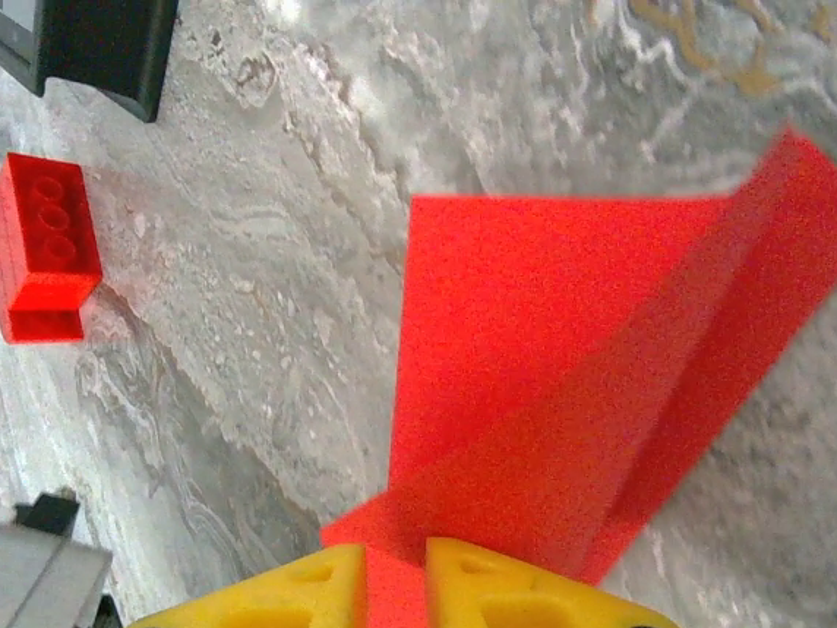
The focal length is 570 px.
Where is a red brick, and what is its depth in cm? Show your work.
Pixel: (38, 249)
Edges: (32, 157), (44, 341)
Apparent size = √((44 − 32)² + (341 − 157)²) = 184 px
Real size ≈ 8.9 cm
Depth = focal length × real size / apparent size = 570 × 8.9 / 184 = 27.6 cm
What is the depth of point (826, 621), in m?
0.09
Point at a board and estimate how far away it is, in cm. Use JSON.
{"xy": [97, 37], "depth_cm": 20.4}
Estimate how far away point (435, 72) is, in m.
0.13
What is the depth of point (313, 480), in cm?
17.0
